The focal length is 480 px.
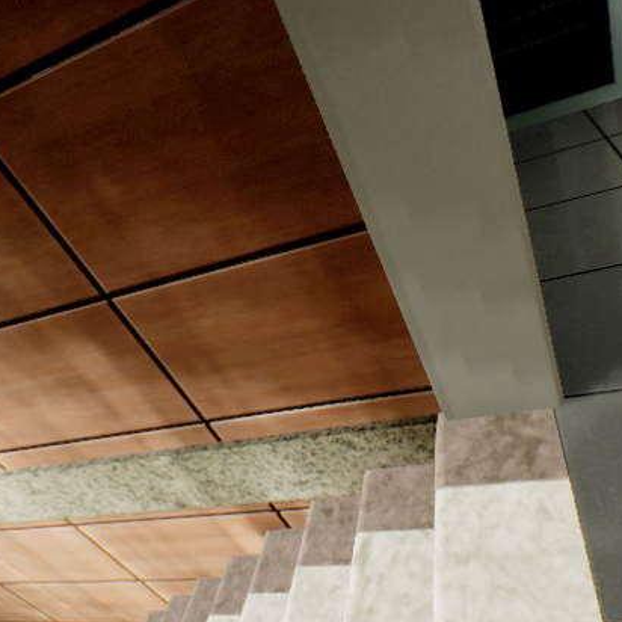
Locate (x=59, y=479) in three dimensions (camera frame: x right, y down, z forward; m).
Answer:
(-0.92, 0.62, 1.93)

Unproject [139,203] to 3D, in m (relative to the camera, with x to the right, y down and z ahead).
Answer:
(-0.37, -0.24, 1.09)

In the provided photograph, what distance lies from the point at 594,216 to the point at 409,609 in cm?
143

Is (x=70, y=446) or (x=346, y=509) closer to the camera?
(x=346, y=509)

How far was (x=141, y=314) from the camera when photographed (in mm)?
1316

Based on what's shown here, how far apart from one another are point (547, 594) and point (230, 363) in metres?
0.89

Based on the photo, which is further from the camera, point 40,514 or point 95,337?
point 40,514

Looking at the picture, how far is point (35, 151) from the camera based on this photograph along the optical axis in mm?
1068

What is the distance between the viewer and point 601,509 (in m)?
0.95

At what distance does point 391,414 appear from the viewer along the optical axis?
1.35m

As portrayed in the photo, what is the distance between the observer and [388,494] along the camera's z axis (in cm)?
139

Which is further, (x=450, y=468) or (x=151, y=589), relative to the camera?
(x=151, y=589)

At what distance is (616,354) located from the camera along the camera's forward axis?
1.20 m

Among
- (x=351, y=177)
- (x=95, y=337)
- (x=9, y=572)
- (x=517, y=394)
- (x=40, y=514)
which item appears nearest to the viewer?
(x=351, y=177)

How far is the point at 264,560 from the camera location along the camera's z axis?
1819 mm

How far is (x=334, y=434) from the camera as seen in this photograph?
142cm

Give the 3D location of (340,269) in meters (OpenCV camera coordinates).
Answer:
(0.07, -0.10, 1.08)

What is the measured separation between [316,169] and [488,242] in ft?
1.22

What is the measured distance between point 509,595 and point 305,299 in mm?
727

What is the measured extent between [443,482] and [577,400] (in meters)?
0.39

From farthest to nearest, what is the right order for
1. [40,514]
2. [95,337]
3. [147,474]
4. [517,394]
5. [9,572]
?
[9,572] → [40,514] → [147,474] → [95,337] → [517,394]

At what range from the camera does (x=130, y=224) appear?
113 centimetres

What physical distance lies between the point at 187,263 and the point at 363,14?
67 centimetres
